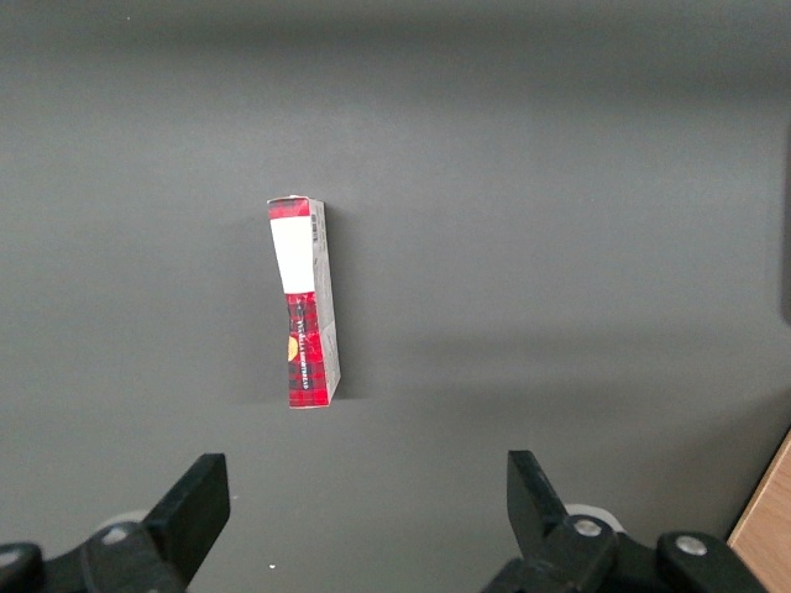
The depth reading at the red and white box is 0.440 m.
